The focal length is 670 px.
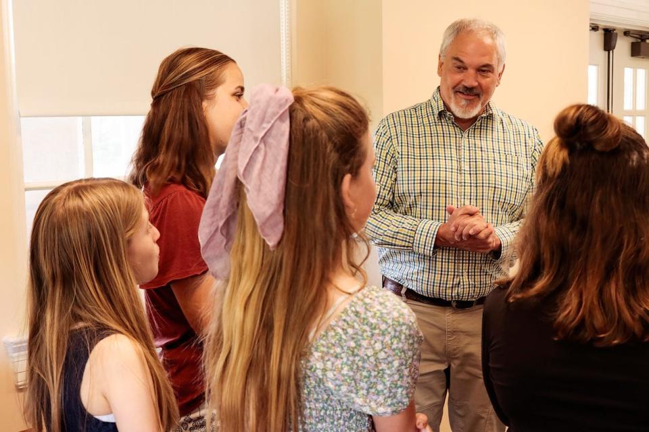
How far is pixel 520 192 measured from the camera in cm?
233

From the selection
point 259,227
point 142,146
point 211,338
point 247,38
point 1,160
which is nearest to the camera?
point 259,227

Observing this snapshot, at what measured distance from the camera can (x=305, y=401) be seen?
3.56 feet

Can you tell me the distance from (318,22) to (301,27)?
10 cm

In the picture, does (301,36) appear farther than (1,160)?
Yes

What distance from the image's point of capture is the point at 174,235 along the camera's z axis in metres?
1.51

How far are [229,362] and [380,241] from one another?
1198 millimetres

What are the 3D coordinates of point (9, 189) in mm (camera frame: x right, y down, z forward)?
(-1053, -89, 2229)

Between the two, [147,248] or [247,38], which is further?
[247,38]

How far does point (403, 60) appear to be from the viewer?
275 cm

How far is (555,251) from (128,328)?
81 centimetres

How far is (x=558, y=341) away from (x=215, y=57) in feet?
3.52

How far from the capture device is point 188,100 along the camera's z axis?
164 cm

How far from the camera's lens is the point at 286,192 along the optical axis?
106 centimetres

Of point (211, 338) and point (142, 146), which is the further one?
point (142, 146)

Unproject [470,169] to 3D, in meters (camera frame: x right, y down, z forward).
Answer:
(0.51, -0.16, 2.30)

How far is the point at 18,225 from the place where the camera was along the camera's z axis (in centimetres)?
226

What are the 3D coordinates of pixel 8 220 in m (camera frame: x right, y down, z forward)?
(-1.06, 0.01, 2.24)

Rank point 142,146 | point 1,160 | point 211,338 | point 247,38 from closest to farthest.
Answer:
point 211,338 → point 142,146 → point 1,160 → point 247,38

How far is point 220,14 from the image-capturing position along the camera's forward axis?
8.88ft

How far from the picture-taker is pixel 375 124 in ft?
9.01

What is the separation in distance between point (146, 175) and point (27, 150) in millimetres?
937

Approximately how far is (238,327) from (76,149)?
5.30 ft
